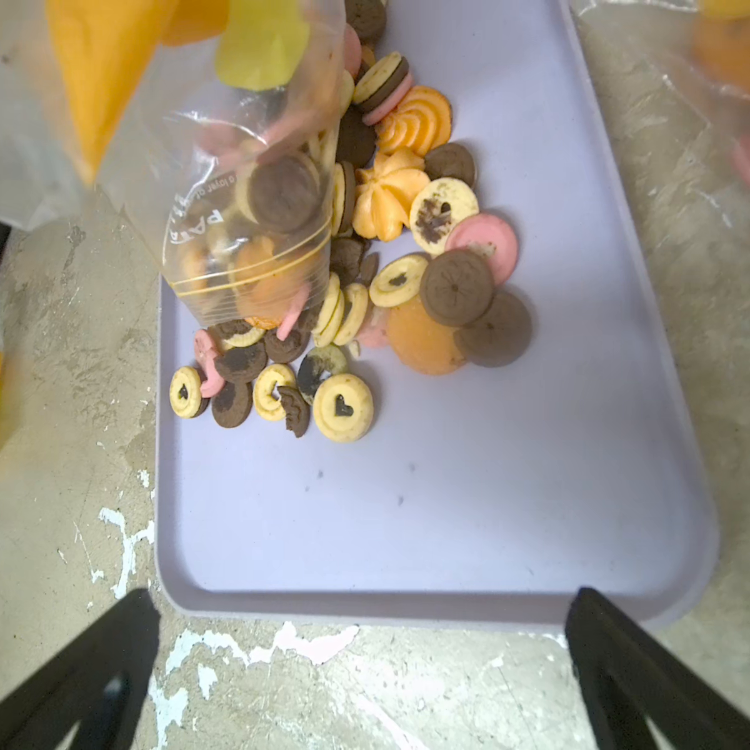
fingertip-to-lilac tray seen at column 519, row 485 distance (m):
0.09
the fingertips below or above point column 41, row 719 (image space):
above
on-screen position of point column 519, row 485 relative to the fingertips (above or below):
above
